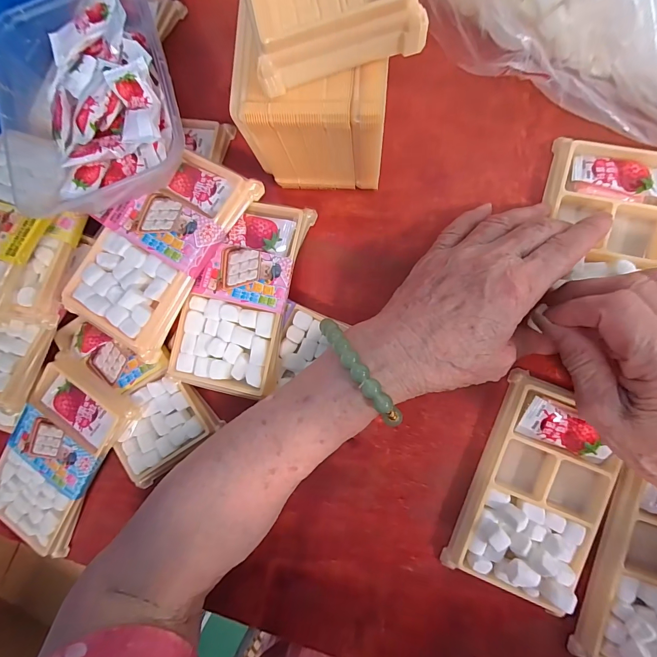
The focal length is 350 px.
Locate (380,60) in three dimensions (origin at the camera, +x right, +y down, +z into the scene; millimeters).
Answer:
(26, -133, 174)

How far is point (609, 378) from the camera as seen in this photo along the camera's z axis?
0.185 meters

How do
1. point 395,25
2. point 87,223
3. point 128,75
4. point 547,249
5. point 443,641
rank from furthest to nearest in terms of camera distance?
point 87,223
point 443,641
point 128,75
point 547,249
point 395,25

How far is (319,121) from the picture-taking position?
17.8cm

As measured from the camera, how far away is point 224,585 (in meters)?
0.246

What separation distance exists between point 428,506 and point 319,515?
7.6 cm

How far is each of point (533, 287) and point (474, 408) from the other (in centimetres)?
9.3

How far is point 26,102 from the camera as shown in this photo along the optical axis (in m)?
0.256

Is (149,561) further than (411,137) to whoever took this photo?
No

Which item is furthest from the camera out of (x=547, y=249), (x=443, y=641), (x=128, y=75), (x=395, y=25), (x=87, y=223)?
(x=87, y=223)

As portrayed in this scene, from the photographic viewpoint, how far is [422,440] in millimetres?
242

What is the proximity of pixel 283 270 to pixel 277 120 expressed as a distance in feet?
0.278

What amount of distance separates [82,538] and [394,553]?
0.241m

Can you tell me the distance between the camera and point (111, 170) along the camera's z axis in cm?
23.0

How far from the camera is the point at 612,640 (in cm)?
21.0

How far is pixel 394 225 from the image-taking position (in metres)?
0.250

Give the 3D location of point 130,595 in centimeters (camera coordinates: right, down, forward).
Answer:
(-10.6, 14.3, 18.7)

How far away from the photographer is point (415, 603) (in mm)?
238

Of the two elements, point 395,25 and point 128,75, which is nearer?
point 395,25

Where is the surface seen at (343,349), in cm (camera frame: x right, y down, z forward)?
(0.8, 1.1, 18.7)

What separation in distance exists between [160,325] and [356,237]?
5.72 inches

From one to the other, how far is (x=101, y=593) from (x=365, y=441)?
17.1 cm

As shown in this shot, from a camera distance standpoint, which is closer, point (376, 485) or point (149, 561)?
point (149, 561)
